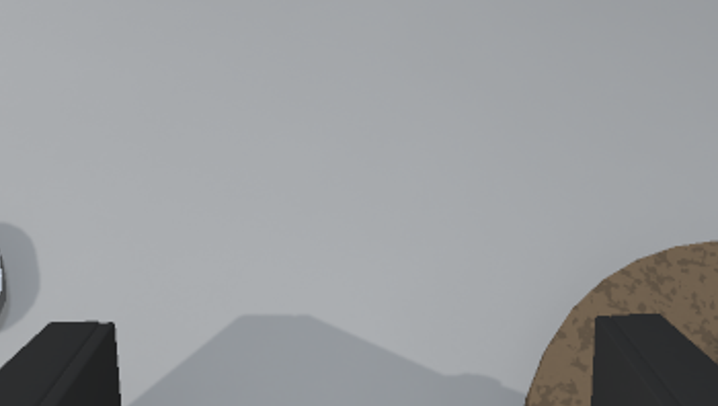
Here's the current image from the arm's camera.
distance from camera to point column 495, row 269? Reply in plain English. Roughly 5.8 inches.
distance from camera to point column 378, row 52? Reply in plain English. Roughly 7.1 inches.
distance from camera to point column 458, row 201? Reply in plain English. Roughly 6.1 inches.
